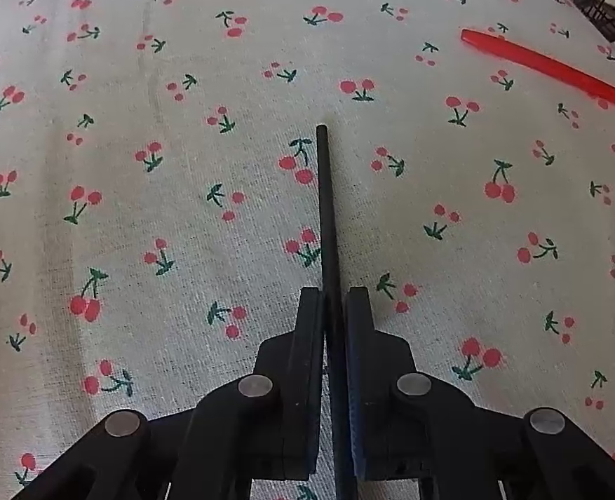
### Depth reading at the worktop @ (207, 110)?
A. 104.2 cm B. 55.5 cm C. 29.6 cm D. 15.7 cm
D

### Depth reading at the black chopstick @ (323, 201)?
A. 25.8 cm B. 14.5 cm
B

### Depth reading at point (606, 16)?
A. 13.9 cm B. 6.9 cm C. 28.1 cm
C

